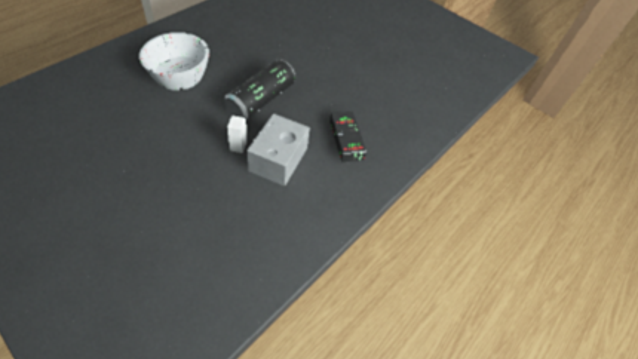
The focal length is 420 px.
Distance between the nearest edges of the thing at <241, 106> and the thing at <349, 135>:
9.9 centimeters
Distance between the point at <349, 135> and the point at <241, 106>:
18.5 centimeters
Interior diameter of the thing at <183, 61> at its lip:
11.0 centimeters
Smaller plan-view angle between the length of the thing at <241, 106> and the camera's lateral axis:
52 deg
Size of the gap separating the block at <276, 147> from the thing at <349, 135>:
5.1 centimeters
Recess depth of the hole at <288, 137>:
1.2 centimeters
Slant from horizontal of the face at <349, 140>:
1 deg
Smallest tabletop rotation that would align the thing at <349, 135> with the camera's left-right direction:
78 deg
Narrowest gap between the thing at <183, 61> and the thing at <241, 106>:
7.6 centimeters
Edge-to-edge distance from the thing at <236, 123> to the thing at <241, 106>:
3.5 centimeters
